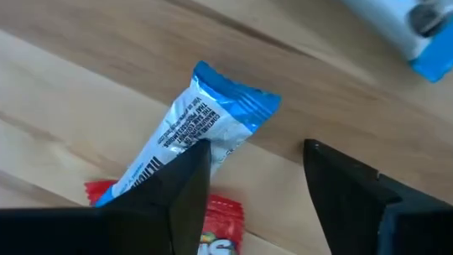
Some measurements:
Could you work out how far sideways the hand needs to shift to line up with the blue-and-white bar located at (181,133) in centimeters?
3.1 to the left
